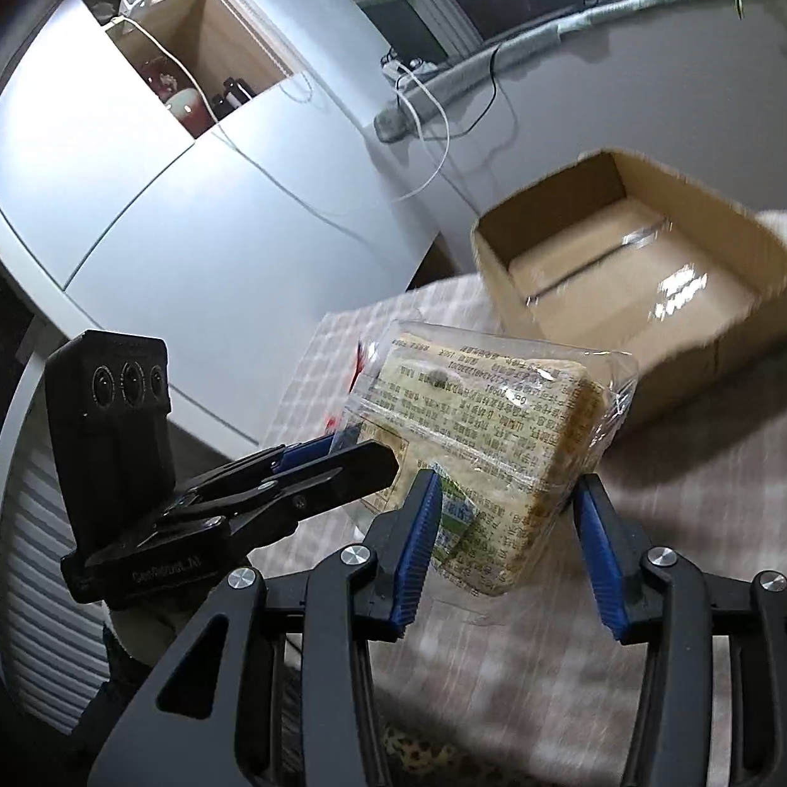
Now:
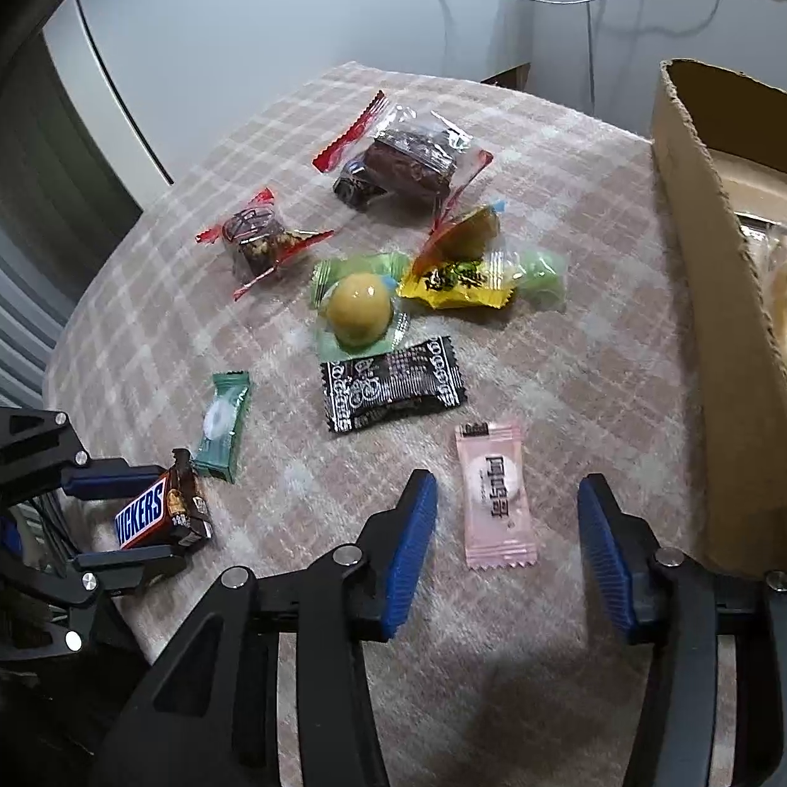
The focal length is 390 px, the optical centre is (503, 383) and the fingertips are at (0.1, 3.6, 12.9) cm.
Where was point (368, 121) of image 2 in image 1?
[363, 355]
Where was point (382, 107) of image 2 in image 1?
[365, 342]
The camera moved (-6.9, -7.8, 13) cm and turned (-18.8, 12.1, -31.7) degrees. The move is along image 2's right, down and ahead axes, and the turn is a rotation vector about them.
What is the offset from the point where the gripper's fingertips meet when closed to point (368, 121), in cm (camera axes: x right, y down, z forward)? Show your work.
Match in image 1: (363, 355)
Lens distortion: too large to triangulate
Estimated depth ≈ 14.6 cm
Right of the camera ≈ -6.4 cm
Down from the camera ≈ -12.4 cm
Offset = (right, down, depth) - fingertips = (-6.4, -12.4, 14.6) - (0.1, 3.6, 12.9) = (-6.5, -16.0, 1.7) cm
Is that point where the fingertips would close? no
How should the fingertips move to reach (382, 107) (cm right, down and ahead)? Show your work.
Match in image 1: (365, 342)
Lens distortion: too large to triangulate
Estimated depth ≈ 14.7 cm
Right of the camera ≈ -5.9 cm
Down from the camera ≈ -13.4 cm
Offset = (right, down, depth) - fingertips = (-5.9, -13.4, 14.7) - (0.1, 3.6, 12.9) = (-6.0, -17.0, 1.8) cm
Is that point where the fingertips would close? no
